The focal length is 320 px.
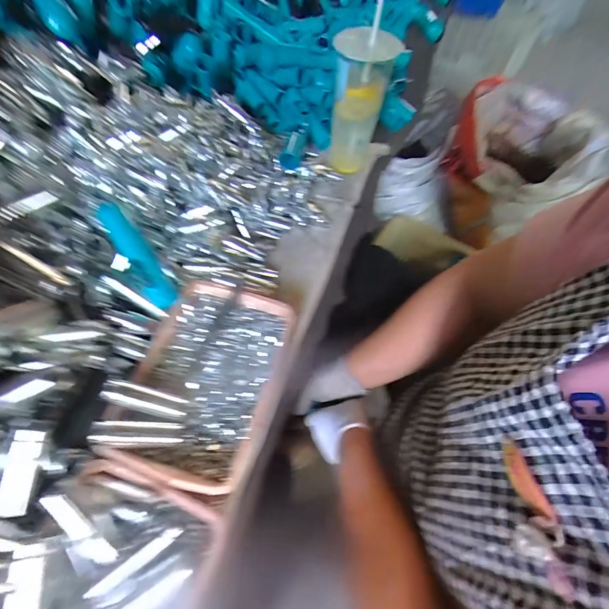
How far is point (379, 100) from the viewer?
0.46 m

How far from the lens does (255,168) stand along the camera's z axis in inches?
19.47

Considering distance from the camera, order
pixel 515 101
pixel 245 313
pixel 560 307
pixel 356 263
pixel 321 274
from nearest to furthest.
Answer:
pixel 560 307, pixel 245 313, pixel 321 274, pixel 356 263, pixel 515 101

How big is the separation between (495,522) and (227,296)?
0.32 m

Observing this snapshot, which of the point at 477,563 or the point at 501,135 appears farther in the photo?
the point at 501,135

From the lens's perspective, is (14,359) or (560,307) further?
(14,359)

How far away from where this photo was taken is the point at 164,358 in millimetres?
350

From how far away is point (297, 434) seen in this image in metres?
0.72

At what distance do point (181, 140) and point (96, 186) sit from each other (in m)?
0.12

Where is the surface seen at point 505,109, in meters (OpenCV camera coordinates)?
(0.541, -0.524, 0.867)

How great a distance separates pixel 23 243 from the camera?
314 millimetres

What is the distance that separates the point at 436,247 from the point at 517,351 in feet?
2.42

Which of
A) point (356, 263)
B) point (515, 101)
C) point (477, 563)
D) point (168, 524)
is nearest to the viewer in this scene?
point (477, 563)

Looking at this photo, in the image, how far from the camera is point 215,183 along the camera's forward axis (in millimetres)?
425

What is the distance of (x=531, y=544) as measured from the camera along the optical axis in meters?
0.16

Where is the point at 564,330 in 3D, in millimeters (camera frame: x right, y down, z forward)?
(172, 17, 213)

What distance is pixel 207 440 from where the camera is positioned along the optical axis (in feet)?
1.06

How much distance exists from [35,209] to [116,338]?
15.3cm

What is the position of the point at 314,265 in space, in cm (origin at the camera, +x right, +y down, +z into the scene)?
(1.4, -5.6, 46.5)

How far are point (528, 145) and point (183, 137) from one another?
954 millimetres

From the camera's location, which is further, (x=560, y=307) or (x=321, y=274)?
(x=321, y=274)

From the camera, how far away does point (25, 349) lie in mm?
286

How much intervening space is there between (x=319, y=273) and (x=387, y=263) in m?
0.19
